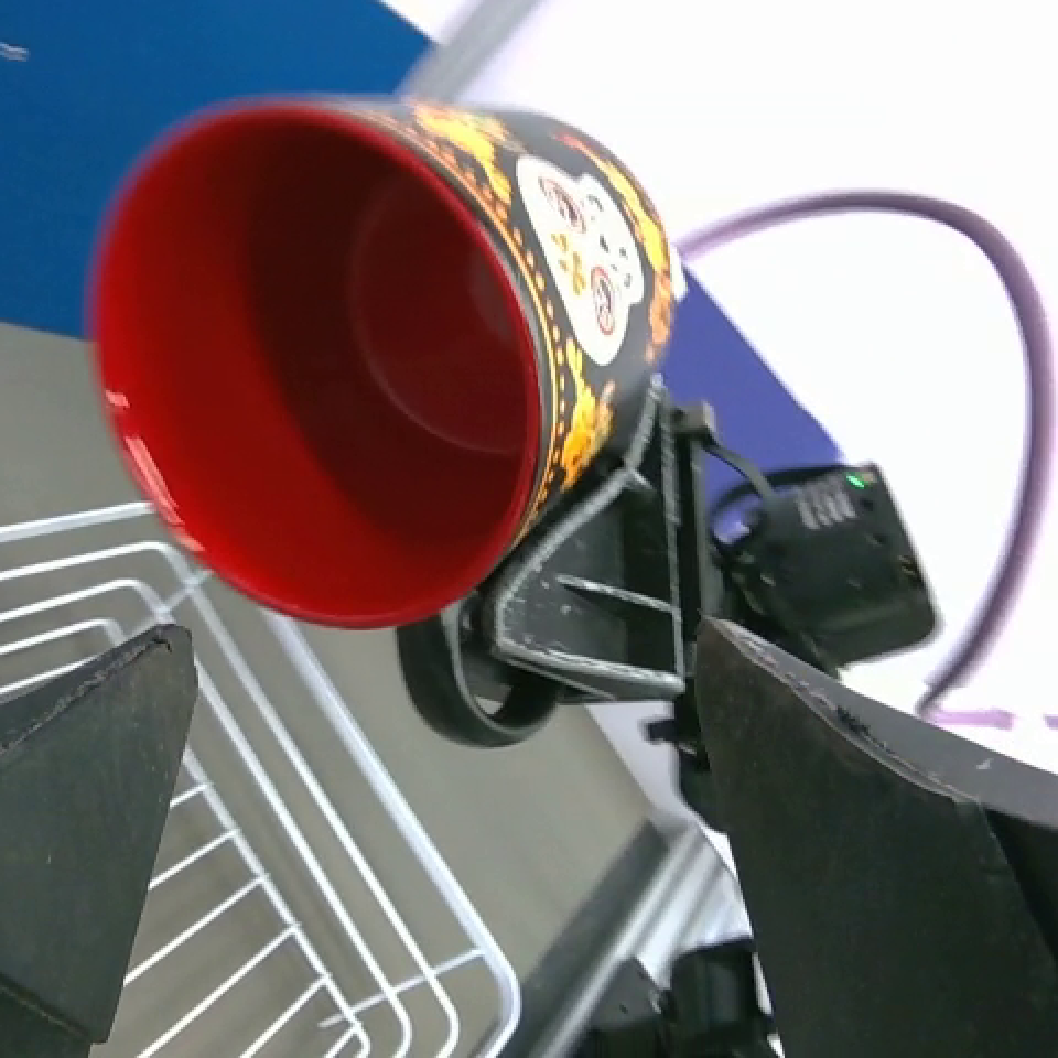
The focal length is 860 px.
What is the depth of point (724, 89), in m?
0.716
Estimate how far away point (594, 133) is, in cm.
77.7
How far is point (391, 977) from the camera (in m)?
0.509
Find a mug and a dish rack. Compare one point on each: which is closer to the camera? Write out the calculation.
Mug: at (382, 318), depth ≈ 22.5 cm
Dish rack: at (307, 926), depth ≈ 48.8 cm
Comparison: 22.5 < 48.8
Closer: mug
